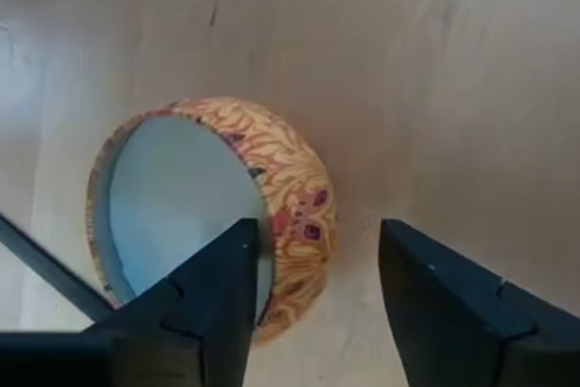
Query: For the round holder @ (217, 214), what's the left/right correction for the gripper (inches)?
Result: 0.9 in to the left
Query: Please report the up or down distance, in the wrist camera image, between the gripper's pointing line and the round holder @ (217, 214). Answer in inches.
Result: 0.2 in up
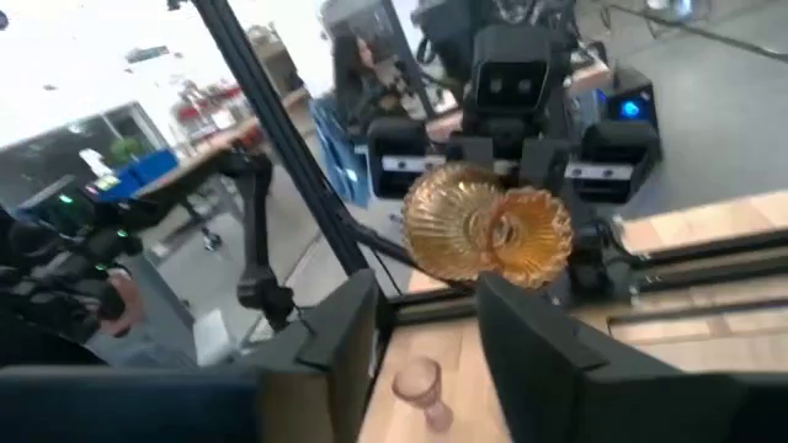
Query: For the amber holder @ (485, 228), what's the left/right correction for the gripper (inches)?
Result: 1.3 in to the right
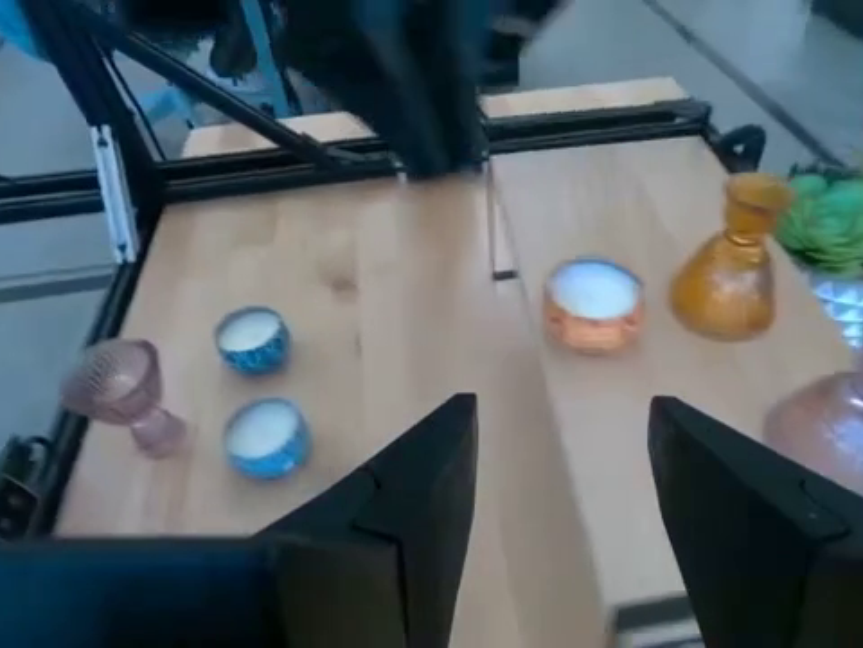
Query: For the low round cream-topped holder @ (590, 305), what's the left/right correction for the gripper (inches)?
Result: 1.3 in to the right
